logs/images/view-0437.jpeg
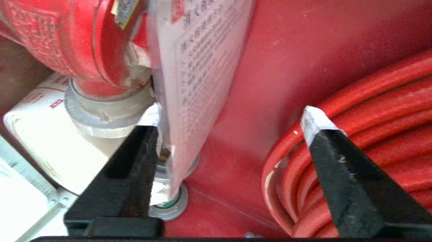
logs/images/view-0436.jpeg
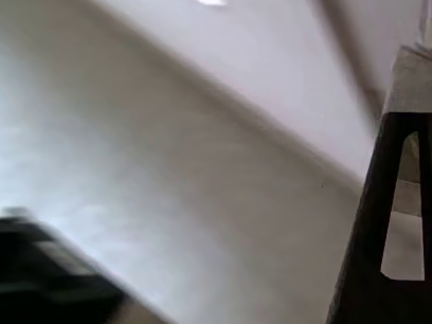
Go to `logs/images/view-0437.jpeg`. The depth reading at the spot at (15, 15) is 5.7 inches.
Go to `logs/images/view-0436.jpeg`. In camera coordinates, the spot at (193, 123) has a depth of 85.9 inches.
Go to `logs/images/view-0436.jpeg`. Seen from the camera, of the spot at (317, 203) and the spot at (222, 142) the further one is the spot at (222, 142).
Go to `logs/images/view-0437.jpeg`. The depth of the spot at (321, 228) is 8.0 inches.
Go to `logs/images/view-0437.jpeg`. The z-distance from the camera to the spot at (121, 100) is 9.1 inches.
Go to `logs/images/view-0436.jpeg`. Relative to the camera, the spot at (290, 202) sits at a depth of 71.8 inches.
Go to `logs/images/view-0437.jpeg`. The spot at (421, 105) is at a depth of 5.6 inches.
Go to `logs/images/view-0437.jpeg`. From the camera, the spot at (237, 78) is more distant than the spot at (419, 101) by 4.6 inches.
